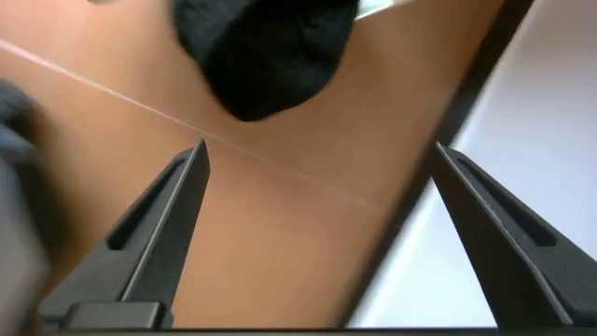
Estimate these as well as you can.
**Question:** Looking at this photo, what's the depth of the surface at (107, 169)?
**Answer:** approx. 0.641 metres

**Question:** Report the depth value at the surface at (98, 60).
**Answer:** approx. 0.591 metres

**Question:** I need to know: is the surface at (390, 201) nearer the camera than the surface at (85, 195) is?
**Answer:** no

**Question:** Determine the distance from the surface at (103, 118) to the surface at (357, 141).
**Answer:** approx. 0.569 metres

